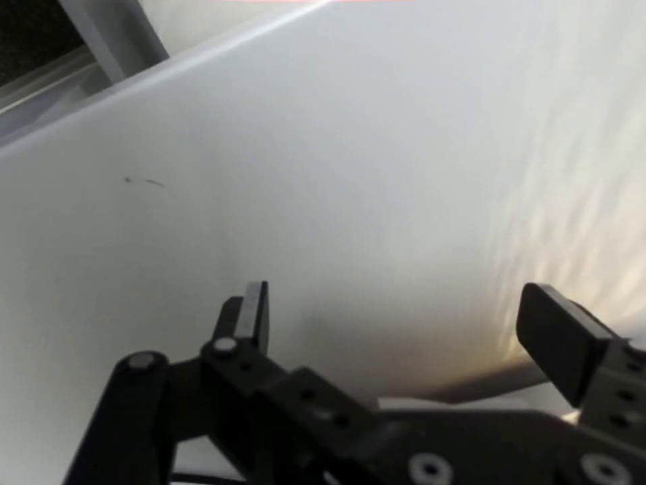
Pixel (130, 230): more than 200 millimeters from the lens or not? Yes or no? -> Yes
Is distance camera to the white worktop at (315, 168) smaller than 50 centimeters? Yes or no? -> Yes
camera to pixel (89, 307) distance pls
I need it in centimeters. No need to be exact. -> I'd estimate 28 centimeters.
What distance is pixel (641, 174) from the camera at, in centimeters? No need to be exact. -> About 26 centimeters.
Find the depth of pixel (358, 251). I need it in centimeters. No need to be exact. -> Somewhere near 27 centimeters.
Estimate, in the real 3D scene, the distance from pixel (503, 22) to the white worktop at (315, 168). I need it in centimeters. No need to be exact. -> It comes to 11 centimeters.
